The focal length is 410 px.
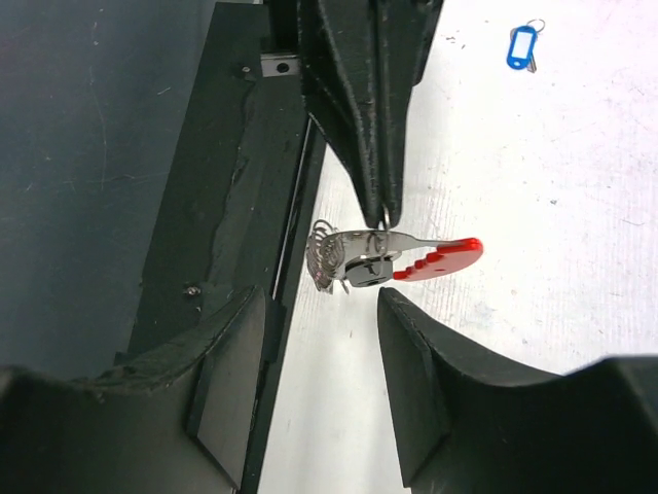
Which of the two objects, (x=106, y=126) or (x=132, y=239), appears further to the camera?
(x=106, y=126)

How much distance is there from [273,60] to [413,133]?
24.2 cm

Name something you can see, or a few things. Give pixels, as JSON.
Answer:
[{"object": "keyring", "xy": [522, 46]}]

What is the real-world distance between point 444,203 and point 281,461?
276mm

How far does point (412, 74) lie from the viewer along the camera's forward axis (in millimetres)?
146

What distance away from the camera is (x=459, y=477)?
0.069 m

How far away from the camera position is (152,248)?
1.333 ft

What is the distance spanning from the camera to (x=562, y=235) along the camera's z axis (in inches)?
14.39

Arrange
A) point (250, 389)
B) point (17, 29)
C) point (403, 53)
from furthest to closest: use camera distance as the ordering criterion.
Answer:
1. point (17, 29)
2. point (403, 53)
3. point (250, 389)

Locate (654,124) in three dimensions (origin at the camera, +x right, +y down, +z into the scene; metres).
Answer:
(0.310, -0.115, 0.379)

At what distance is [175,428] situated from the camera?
0.203ft

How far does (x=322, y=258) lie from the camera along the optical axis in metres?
0.168

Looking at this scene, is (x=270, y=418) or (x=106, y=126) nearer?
(x=270, y=418)

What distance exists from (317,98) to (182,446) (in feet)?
0.522

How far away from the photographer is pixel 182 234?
406 mm

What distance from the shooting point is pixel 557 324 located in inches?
13.77

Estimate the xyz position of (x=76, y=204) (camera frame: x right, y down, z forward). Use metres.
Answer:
(-0.267, -0.044, 0.427)

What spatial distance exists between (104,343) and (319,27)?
364 millimetres
